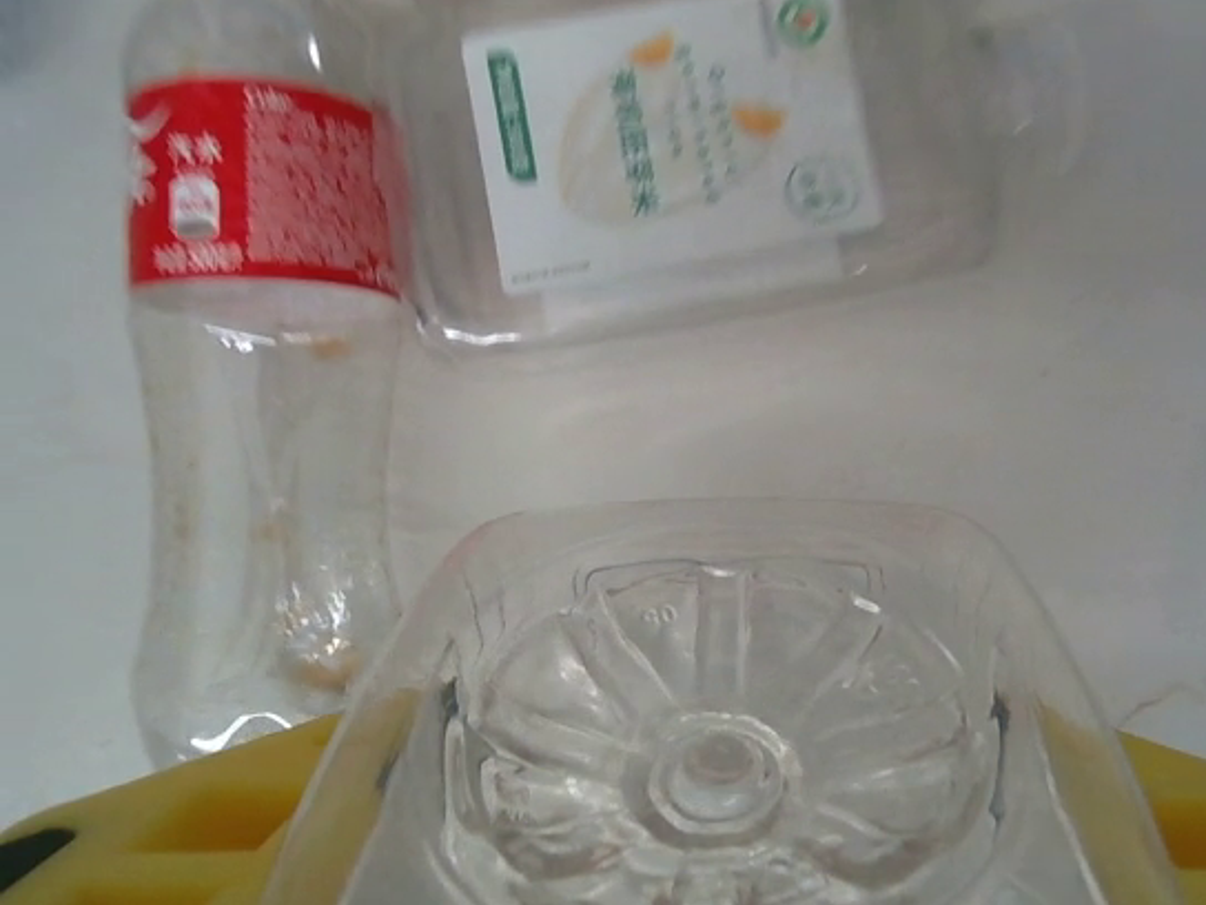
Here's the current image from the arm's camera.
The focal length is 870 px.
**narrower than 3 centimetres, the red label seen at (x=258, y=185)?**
No

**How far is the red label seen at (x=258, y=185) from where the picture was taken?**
18.9 centimetres

